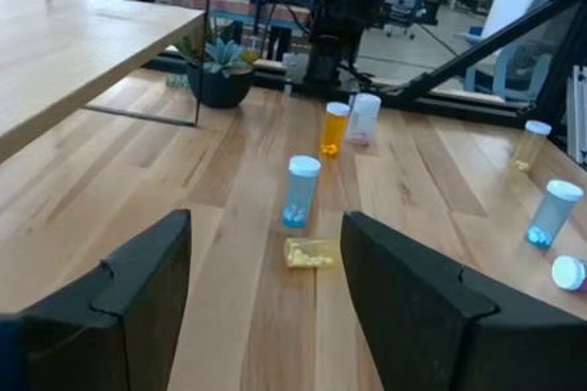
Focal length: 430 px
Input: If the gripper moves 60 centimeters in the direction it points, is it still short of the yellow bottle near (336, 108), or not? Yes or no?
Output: no
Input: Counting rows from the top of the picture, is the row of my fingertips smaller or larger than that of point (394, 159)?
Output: The row number is larger for the fingertips.
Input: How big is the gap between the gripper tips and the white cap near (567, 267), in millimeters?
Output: The fingertips are 366 millimeters from the white cap near (567, 267).
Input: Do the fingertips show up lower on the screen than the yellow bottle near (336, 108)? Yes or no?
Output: Yes.
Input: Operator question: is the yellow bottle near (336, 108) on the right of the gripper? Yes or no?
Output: yes
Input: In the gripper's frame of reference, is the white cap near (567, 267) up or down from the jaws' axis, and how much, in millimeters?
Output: The up/down offset of the white cap near (567, 267) from the tool axis, in gripper coordinates, is 150 millimeters down.
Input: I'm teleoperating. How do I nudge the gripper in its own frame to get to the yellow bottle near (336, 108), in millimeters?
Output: Measured from the fingertips in the gripper frame, the yellow bottle near (336, 108) lies 109 millimeters right, 65 millimeters down and 409 millimeters forward.
